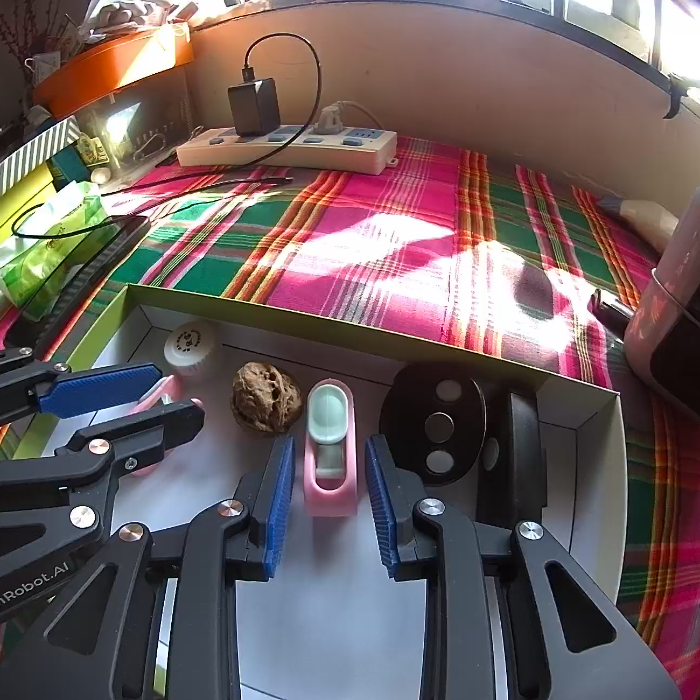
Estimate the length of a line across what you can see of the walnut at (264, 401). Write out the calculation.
True span ~ 2.5 cm
Endpoints: (253, 429), (279, 369)
Span in the image = sqrt((279 - 253)**2 + (429 - 369)**2) = 65 px
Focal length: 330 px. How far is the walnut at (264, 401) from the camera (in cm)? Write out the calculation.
Depth = focal length * true span / span in the image = 330 * 2.5 / 65 = 12.7 cm
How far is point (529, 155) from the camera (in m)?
0.298
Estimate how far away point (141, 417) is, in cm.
10.1
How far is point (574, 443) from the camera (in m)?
0.120
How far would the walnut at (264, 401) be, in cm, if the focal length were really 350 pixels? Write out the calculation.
Depth = focal length * true span / span in the image = 350 * 2.5 / 65 = 13.5 cm
